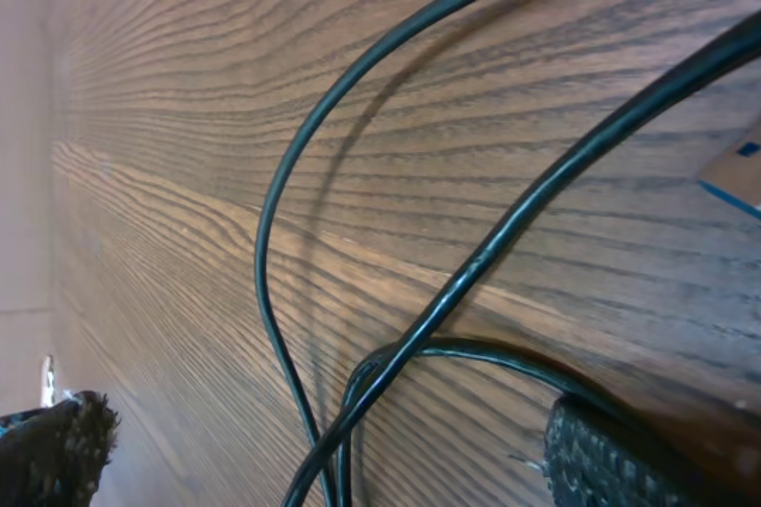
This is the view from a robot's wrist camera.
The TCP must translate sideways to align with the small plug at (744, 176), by 7 centimetres right.
